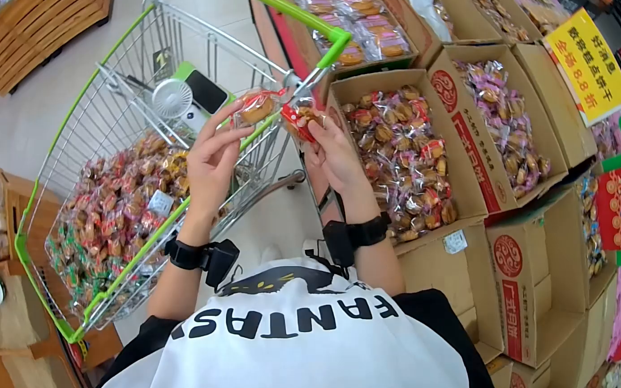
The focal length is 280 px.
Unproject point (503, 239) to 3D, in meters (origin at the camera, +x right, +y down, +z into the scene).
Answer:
(0.449, 0.106, 0.516)

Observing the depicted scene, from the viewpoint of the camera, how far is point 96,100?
0.575 meters

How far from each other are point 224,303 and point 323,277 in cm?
15.7

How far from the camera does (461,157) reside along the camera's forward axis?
594 millimetres

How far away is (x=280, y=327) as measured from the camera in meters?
0.228

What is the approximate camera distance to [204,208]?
315 mm

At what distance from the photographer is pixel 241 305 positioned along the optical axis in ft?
0.825

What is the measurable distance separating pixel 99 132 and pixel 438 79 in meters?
0.968

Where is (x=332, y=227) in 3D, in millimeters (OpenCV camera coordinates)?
(32, 47, 388)

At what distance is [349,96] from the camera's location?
2.150 feet

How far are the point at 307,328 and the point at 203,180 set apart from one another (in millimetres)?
199

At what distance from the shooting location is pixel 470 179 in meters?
0.585

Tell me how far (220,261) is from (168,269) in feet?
0.252

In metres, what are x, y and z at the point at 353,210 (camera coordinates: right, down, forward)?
(0.064, 0.025, 0.405)

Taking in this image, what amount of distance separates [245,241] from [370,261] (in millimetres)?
975

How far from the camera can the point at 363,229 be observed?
1.269ft

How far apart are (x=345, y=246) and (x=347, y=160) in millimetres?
123

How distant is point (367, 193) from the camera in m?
0.385
